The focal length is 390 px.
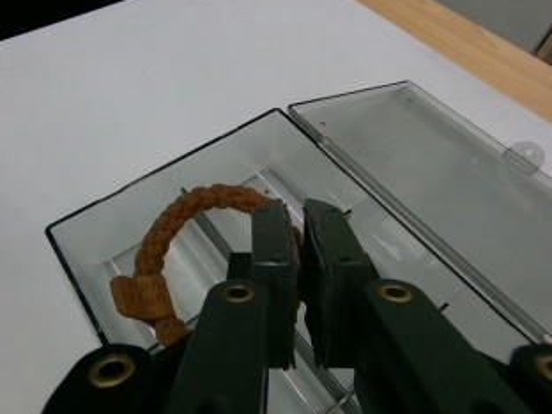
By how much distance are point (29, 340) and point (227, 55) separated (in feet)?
0.743

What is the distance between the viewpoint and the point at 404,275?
6.97 inches

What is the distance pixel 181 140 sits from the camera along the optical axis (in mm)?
242

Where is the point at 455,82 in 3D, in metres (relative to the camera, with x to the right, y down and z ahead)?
(0.130, -0.091, 0.283)

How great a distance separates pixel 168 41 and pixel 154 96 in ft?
0.209

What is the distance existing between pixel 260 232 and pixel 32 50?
0.301m

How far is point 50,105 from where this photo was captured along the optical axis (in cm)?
25.4

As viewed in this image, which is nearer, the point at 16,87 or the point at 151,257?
the point at 151,257

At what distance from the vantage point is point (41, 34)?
11.71 inches

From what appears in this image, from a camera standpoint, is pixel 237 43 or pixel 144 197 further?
pixel 237 43

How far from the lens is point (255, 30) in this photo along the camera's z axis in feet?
1.014

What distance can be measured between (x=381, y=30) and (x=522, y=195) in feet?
0.566

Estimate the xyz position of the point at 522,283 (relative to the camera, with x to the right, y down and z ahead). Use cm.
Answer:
(12.5, 3.9, 19.8)

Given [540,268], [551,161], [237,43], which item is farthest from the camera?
[237,43]

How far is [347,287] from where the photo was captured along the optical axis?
74 mm

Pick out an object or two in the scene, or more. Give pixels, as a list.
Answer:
- brown braided bracelet (170, 225)
- clear grey compartment box (76, 260)

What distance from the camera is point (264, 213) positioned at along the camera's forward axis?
0.300 feet

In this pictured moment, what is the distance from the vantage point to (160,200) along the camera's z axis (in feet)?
0.605
